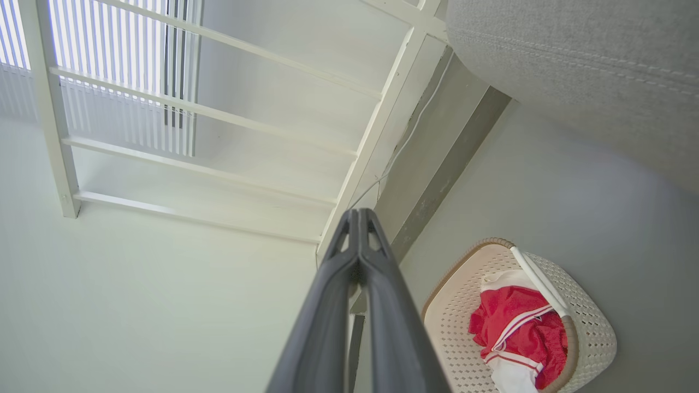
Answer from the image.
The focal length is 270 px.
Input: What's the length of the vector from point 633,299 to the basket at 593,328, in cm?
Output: 8.9
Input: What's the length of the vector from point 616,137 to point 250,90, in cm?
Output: 96.2
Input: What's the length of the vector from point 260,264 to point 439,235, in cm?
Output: 65.2
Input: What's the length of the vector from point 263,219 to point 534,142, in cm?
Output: 88.1
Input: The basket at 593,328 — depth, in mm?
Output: 311
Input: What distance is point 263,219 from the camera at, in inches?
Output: 40.2
